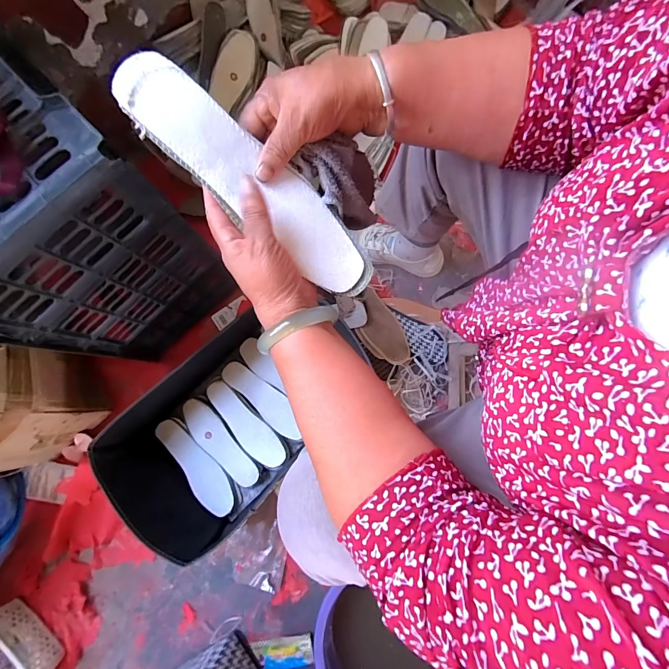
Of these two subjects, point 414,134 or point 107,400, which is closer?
point 414,134

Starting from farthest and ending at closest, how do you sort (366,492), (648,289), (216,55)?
(216,55) > (366,492) > (648,289)

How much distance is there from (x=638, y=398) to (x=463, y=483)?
138mm

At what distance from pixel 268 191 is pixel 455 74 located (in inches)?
6.88

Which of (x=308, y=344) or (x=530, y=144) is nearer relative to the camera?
(x=308, y=344)

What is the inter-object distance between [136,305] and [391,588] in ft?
1.917

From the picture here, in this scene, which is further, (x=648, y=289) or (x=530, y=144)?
(x=530, y=144)

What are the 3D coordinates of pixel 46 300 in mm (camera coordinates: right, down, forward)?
(-377, -45, 449)

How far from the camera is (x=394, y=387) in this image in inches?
29.54

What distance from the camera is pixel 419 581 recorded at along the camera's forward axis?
20.7 centimetres

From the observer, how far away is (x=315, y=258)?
312 mm

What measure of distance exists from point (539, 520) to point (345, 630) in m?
0.683

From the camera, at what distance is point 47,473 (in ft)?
2.520

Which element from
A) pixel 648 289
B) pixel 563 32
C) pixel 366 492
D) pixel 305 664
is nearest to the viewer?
pixel 648 289

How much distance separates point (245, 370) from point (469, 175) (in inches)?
22.37

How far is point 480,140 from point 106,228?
0.440 meters

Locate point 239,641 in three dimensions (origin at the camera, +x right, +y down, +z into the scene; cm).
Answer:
(-18.6, 60.3, 68.7)

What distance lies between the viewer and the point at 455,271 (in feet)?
2.667

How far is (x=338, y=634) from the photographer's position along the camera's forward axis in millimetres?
672

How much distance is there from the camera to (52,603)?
28.91 inches

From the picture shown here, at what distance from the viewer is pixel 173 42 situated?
0.771 metres

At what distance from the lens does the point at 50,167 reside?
0.378m

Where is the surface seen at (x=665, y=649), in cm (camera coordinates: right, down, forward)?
(11.3, 10.8, 12.2)
